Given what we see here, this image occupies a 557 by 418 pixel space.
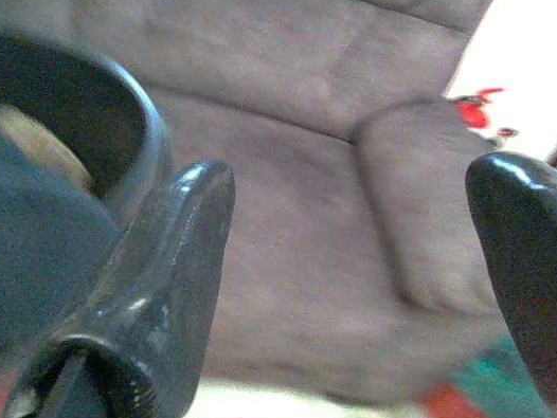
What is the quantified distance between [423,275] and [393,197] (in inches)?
7.41

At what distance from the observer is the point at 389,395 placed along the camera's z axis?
94.6 centimetres

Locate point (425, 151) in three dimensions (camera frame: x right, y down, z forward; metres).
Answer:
(0.299, -0.117, 0.866)

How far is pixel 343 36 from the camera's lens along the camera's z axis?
0.95 m

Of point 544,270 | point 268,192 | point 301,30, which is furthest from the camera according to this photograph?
point 301,30

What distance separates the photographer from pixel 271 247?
2.290ft

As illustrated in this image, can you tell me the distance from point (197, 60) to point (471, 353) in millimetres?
820

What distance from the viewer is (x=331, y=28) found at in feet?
3.08

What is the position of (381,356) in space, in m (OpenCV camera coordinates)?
(0.193, 0.273, 0.807)

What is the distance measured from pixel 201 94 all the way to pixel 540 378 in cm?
94.2

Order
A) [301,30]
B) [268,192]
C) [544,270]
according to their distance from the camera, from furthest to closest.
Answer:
[301,30]
[268,192]
[544,270]

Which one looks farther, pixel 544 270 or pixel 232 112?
pixel 232 112

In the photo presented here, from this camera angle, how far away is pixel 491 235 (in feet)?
0.29

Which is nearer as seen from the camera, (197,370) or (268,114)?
(197,370)

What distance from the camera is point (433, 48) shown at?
0.99 metres

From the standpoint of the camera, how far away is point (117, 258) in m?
0.06

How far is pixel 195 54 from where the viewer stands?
91.8 cm

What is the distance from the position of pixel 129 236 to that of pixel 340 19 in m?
0.98

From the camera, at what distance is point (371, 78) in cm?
98.1

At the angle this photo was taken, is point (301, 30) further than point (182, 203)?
Yes

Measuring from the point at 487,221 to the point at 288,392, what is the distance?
3.275ft

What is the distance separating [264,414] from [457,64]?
36.75 inches

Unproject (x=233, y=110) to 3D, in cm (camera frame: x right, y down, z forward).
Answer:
(-9.9, -21.9, 95.8)
